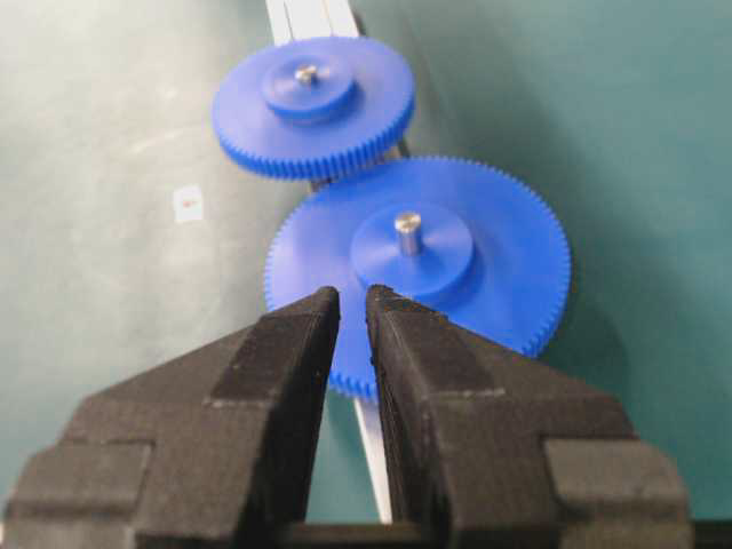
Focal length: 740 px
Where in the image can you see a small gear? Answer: [311, 103]
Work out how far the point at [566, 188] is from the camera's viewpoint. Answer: approximately 44.4 cm
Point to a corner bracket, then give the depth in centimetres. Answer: corner bracket not visible
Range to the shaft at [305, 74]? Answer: approximately 41.5 cm
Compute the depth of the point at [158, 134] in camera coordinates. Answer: approximately 53.0 cm
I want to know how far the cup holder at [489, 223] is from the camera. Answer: not in the image
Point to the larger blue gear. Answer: [503, 263]
